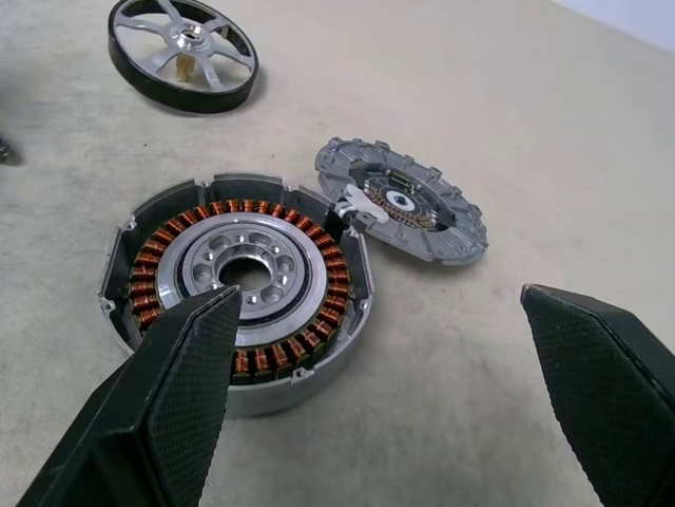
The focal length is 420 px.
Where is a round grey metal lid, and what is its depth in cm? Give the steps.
Pixel: (406, 206)
Opposite edges: (316, 157), (488, 243)
Size in pixels = sqrt((488 - 316)^2 + (243 - 157)^2) = 192 px
Actual size: about 7.1 cm
Depth = focal length * actual size / size in pixels = 420 * 7.1 / 192 = 15.5 cm
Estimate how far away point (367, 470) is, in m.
0.103
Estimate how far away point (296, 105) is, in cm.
19.6
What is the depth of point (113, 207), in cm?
13.7
